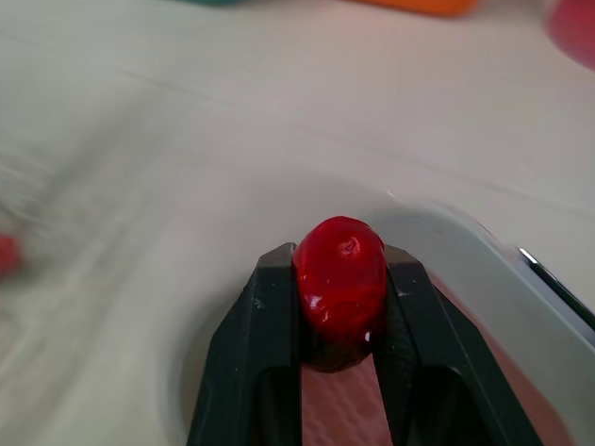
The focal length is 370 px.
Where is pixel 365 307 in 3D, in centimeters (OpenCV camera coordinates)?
(1.2, 1.5, 6.7)

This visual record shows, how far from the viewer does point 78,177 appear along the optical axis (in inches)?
10.88

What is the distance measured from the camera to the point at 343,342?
2.71 inches

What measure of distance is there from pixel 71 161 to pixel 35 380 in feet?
0.531

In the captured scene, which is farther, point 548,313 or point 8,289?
point 8,289

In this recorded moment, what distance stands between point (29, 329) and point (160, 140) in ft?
0.532

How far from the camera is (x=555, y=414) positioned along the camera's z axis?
6.45 inches

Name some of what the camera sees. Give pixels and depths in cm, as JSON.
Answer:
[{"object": "single red cherry", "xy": [340, 281], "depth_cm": 6.8}]

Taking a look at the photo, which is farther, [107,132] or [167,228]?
[107,132]

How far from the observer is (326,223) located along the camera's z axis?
0.256 ft

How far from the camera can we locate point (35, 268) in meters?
0.237

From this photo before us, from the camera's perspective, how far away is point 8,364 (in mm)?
205

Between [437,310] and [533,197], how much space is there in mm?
262

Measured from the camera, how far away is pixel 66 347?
210mm

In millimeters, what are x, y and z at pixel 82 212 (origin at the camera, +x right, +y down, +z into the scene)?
(-153, -7, 260)

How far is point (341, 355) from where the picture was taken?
7.1 centimetres

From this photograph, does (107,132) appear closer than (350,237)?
No

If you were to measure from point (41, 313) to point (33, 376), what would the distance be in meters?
0.037
